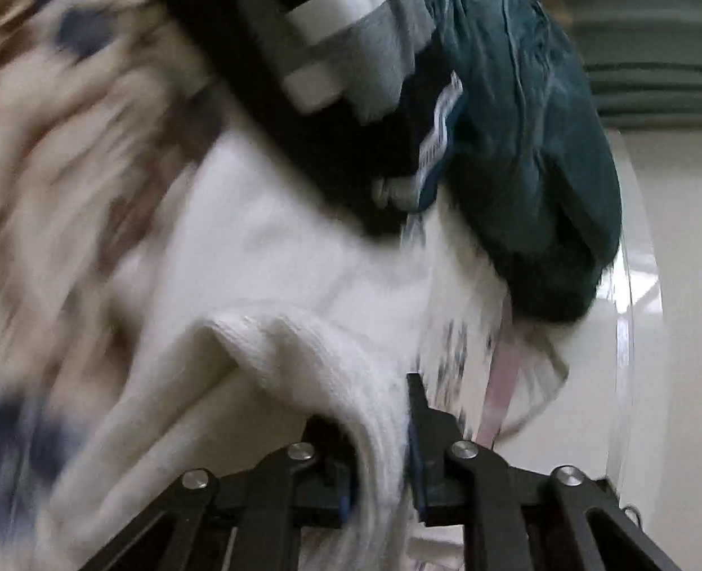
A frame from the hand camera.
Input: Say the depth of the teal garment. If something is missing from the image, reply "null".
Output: 52.0 cm
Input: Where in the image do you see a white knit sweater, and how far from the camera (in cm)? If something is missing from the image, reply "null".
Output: (285, 260), 25.4 cm
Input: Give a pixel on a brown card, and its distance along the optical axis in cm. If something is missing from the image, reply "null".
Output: null
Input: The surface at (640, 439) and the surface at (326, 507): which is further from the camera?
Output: the surface at (640, 439)
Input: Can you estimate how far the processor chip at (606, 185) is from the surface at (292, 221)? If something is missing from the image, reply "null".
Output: null
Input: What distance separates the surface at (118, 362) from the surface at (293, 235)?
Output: 16.0 cm
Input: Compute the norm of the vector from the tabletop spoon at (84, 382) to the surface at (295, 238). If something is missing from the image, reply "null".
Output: null
